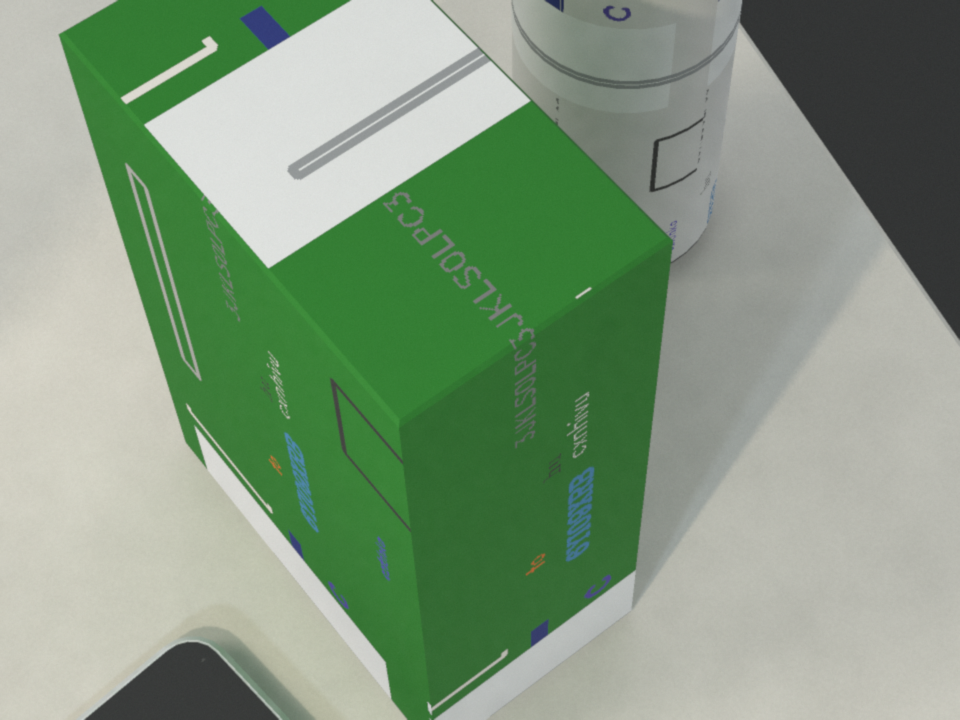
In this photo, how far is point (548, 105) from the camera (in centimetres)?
47.1

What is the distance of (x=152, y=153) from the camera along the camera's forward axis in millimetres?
359

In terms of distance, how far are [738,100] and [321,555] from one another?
0.193 m

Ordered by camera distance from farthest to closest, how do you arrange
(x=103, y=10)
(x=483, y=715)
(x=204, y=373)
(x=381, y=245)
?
(x=483, y=715) → (x=204, y=373) → (x=103, y=10) → (x=381, y=245)

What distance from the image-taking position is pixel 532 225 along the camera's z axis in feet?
1.126

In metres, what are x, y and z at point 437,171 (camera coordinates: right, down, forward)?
(-0.007, -0.033, 0.349)

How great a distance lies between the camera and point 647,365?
37.5 cm

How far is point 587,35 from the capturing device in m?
0.441

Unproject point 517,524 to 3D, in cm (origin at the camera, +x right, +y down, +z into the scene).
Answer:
(0.7, 3.2, 39.0)

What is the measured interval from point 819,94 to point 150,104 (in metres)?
1.129

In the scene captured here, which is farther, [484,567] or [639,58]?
[639,58]

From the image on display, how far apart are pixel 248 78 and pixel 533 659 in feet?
0.530

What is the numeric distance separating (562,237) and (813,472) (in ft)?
0.580

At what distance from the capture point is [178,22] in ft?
1.204

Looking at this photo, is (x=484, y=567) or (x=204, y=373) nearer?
(x=484, y=567)

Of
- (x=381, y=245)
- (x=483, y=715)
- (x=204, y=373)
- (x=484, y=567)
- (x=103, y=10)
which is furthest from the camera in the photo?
(x=483, y=715)

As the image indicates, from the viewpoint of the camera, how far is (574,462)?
0.386 m

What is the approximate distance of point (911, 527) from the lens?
19.26 inches

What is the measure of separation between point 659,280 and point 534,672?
0.144 meters

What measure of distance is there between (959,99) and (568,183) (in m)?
1.143

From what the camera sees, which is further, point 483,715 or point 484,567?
point 483,715

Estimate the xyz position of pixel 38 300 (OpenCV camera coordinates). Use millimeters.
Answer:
(-115, -16, 527)

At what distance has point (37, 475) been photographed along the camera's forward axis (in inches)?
19.73
